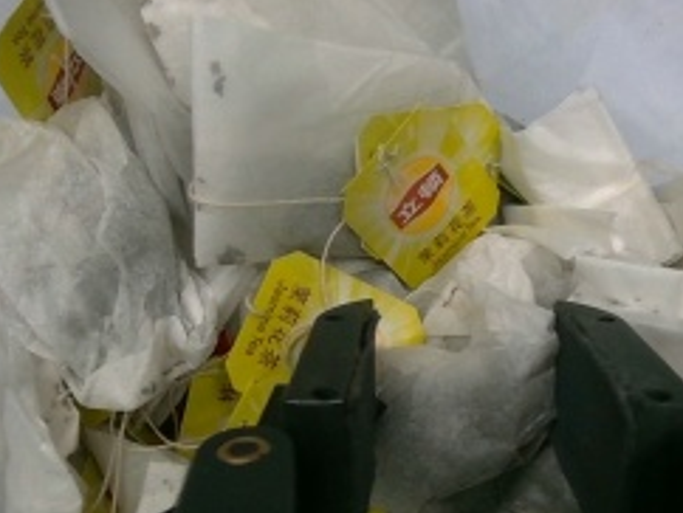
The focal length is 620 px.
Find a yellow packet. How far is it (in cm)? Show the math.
Pixel: (421, 193)
Edges: (421, 111), (421, 280)
Size in pixels = 280 - 111 = 169 px
Actual size ≈ 3.4 cm
Distance = focal length × actual size / size in pixels = 620 × 3.4 / 169 = 12.5 cm
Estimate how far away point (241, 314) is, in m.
0.115
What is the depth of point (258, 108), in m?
0.101
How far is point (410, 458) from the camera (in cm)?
9.2
